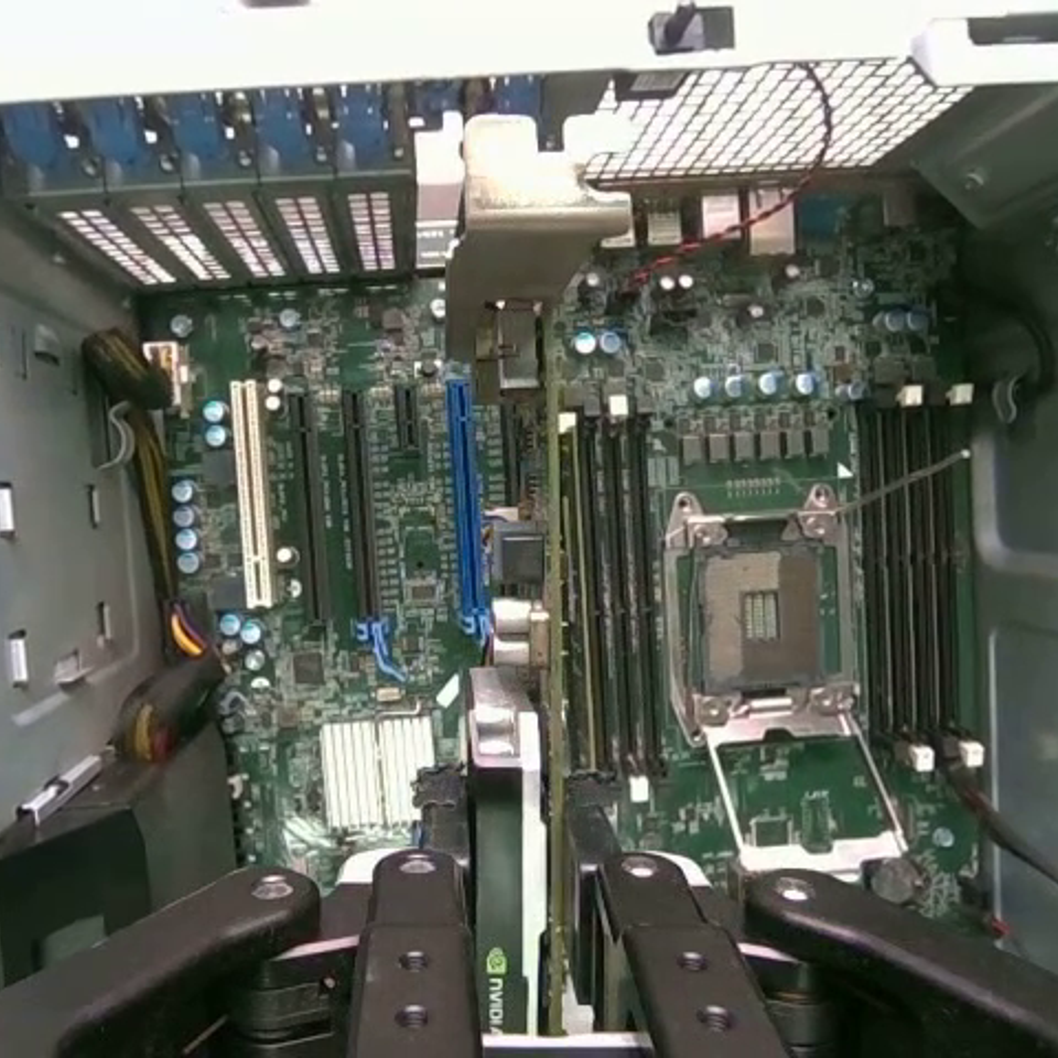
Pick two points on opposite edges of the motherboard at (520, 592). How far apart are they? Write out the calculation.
Real size ≈ 30.4 cm
Endpoints: (212, 620), (965, 554)
Size in pixels = √((965 − 212)² + (620 − 554)²) = 756 px
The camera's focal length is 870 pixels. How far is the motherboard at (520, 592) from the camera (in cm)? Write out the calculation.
Distance = focal length × real size ÷ size in pixels = 870 × 30.4 ÷ 756 = 35.0 cm
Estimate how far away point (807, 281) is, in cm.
34.6
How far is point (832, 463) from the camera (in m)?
0.349
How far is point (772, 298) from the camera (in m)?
0.345
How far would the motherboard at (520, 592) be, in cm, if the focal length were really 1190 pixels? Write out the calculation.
Distance = focal length × real size ÷ size in pixels = 1190 × 30.4 ÷ 756 = 47.9 cm
